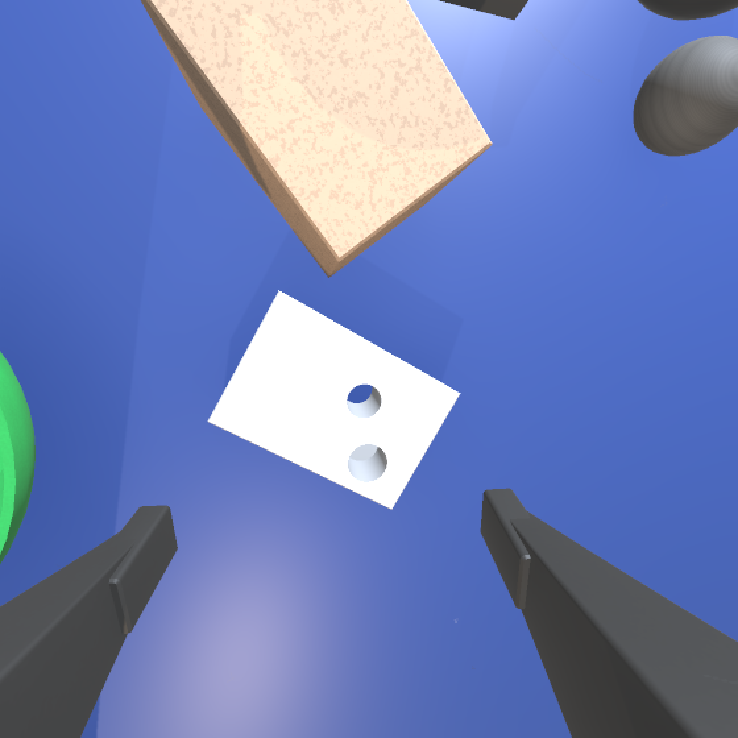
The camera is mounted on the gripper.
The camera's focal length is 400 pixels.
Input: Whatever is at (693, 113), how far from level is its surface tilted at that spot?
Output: ~51 degrees
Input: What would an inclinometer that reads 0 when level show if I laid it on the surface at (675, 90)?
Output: ~62 degrees
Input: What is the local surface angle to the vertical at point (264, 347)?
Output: ~90 degrees
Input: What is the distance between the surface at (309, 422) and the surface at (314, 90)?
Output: ~10.6 cm
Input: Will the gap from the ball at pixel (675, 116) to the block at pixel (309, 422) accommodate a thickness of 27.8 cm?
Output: no
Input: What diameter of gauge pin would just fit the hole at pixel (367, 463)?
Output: ~1.6 cm
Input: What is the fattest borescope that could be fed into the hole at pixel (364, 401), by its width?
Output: ~1.4 cm
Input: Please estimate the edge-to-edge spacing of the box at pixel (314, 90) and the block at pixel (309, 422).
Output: ~1.5 cm
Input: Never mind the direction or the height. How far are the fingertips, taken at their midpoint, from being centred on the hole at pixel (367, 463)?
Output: ~2.2 cm
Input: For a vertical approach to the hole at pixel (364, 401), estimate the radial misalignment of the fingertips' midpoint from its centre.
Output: ~2.0 cm
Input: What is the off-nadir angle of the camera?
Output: ~12 degrees
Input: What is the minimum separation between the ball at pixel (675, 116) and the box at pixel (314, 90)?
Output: ~9.1 cm
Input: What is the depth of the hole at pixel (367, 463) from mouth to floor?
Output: ~2.3 cm
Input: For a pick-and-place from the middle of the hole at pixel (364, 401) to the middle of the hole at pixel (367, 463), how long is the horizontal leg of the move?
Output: ~2.5 cm
